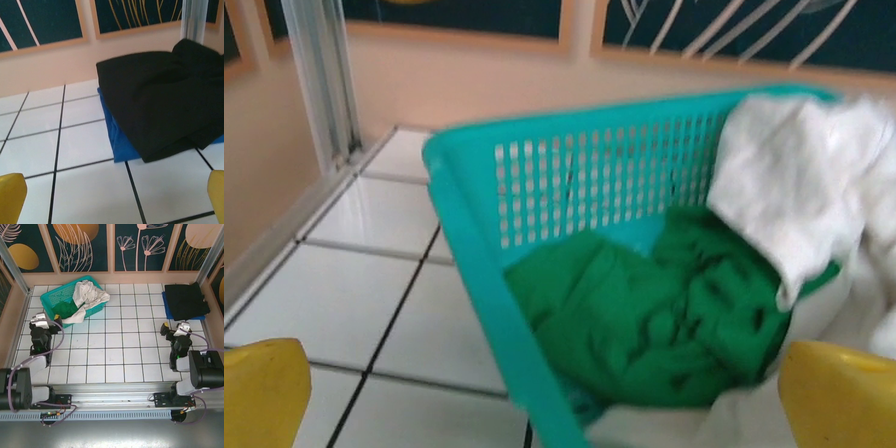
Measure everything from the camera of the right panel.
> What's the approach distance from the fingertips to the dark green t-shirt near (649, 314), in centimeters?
17.1cm.
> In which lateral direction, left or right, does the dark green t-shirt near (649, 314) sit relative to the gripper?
Right.
